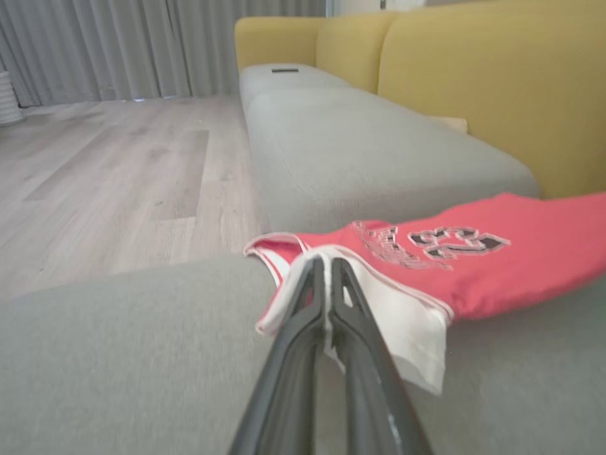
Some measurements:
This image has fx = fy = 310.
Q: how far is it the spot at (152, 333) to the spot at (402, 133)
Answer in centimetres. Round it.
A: Just about 70 centimetres.
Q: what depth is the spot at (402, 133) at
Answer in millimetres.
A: I'd say 757 millimetres.
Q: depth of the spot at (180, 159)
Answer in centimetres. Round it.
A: It's 170 centimetres away.
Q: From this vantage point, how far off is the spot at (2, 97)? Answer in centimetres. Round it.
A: 239 centimetres.
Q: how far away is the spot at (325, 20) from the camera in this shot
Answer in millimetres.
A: That's 2405 millimetres.
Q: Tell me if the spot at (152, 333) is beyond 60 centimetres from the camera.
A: no
